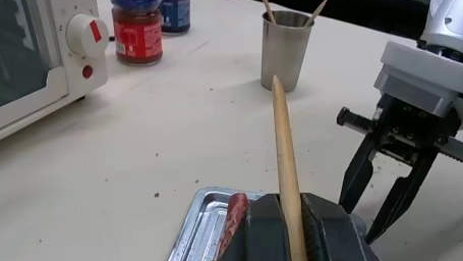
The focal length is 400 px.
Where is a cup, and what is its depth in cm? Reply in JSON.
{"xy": [286, 38], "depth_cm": 46.5}
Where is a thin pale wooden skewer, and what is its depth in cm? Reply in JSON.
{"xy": [308, 23], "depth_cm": 47.5}
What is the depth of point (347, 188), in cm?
29.5
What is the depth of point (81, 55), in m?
0.386
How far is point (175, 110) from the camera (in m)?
0.458
